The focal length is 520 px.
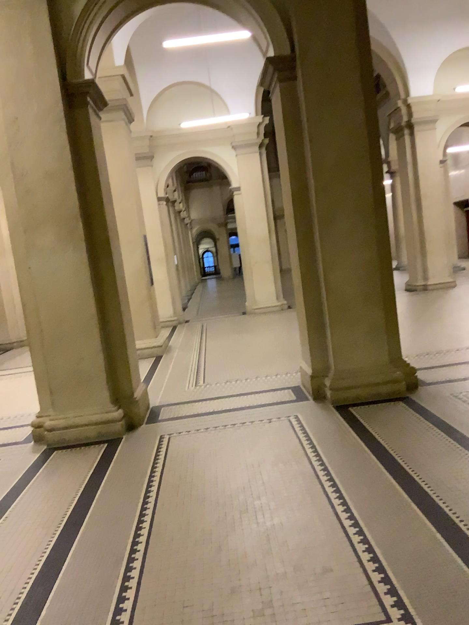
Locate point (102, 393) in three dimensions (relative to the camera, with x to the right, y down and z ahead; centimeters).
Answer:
(-121, 81, 480)

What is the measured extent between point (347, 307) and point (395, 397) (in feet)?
3.11

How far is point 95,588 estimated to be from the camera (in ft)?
8.13

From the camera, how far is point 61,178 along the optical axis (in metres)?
4.59

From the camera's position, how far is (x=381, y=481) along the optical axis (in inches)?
125

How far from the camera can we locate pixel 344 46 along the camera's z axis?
4.65 meters

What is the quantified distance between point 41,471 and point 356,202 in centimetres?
353

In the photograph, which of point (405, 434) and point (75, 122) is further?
point (75, 122)

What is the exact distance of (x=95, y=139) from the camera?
484cm

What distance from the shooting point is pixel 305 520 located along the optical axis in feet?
9.31

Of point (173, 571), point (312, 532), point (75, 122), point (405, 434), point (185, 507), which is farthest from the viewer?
point (75, 122)

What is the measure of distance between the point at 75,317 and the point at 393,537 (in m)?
3.28

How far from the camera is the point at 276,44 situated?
4695 millimetres

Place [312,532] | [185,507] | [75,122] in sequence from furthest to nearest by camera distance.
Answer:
1. [75,122]
2. [185,507]
3. [312,532]

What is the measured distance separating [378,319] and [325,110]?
6.50 ft

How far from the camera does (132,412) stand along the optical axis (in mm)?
4965

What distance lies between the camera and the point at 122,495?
3.45 m

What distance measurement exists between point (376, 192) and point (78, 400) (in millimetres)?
3354

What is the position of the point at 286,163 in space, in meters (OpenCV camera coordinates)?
(0.48, -1.31, 4.77)

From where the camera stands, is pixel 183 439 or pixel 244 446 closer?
pixel 244 446

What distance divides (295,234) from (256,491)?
2.44m

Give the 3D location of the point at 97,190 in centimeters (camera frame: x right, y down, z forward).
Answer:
(-126, -107, 481)

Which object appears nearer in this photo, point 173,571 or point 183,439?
point 173,571
